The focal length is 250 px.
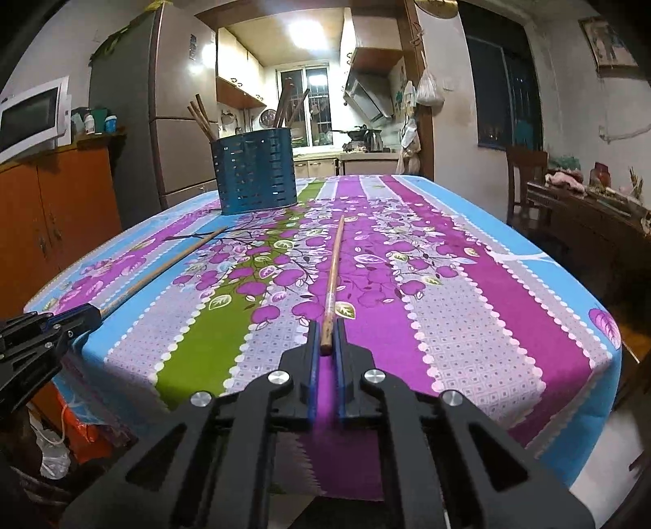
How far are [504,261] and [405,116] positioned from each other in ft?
5.704

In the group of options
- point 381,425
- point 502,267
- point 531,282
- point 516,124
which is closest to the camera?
point 381,425

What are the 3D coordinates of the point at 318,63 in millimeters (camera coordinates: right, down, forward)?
(-130, -2972, 2700)

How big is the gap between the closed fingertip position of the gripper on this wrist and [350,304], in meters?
0.035

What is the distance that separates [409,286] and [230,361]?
0.126 m

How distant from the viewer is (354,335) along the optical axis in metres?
0.132

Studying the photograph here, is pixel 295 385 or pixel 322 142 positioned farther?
pixel 322 142

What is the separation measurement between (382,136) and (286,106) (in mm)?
2443

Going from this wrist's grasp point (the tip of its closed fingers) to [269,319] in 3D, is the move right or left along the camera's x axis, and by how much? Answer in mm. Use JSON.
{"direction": "left", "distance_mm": 37}

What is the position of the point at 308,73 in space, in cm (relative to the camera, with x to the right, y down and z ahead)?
(-28.2, -288.9, 284.1)

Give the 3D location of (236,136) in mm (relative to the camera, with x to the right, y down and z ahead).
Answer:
(-152, -222, 357)

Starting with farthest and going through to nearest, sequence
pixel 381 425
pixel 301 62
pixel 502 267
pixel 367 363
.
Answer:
pixel 301 62, pixel 502 267, pixel 367 363, pixel 381 425

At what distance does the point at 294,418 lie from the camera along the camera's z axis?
64 millimetres

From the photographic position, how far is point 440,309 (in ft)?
0.471

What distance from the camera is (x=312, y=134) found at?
3311 mm

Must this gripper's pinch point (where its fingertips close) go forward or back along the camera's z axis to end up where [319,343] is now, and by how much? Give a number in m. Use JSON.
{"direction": "back", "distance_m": 0.020}

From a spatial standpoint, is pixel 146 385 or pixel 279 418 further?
pixel 146 385

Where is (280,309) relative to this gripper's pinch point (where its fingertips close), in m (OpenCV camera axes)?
(-0.032, -0.010, 0.030)

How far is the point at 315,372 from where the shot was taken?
8.6 cm

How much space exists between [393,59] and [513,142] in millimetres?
1167

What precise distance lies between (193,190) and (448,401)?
4.182 feet

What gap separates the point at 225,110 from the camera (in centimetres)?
241.6

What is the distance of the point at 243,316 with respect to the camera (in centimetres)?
15.4

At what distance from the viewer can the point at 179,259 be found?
251 mm

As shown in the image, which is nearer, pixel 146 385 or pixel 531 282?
pixel 146 385

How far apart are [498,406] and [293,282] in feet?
0.519

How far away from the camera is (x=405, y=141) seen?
1441 millimetres
